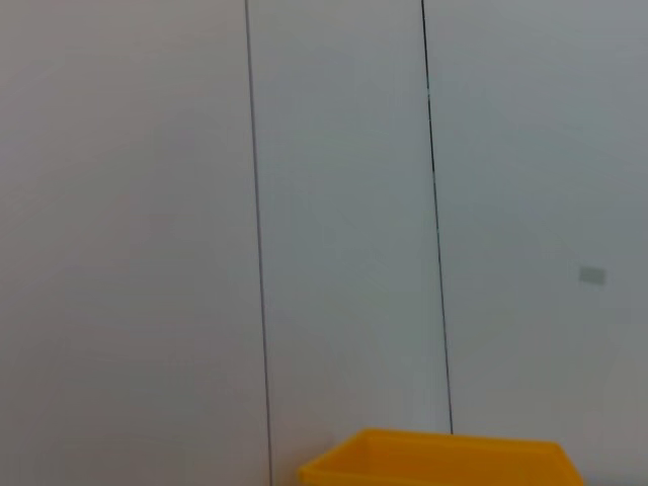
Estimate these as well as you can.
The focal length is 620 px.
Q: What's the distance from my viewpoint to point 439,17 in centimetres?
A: Approx. 89.4 cm.
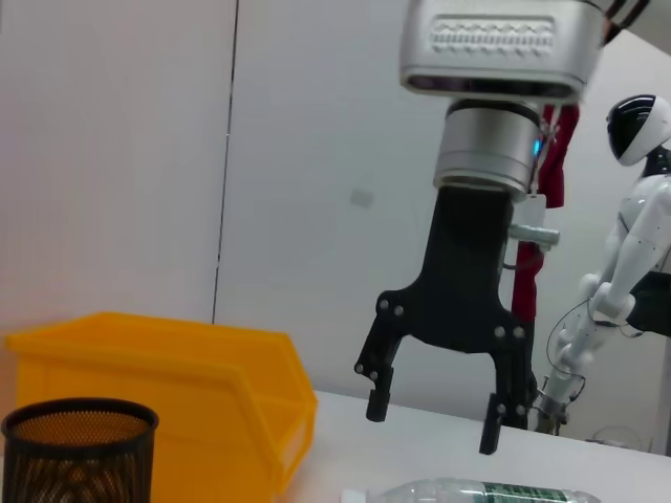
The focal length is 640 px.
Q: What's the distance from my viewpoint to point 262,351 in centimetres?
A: Approx. 57.2 cm.
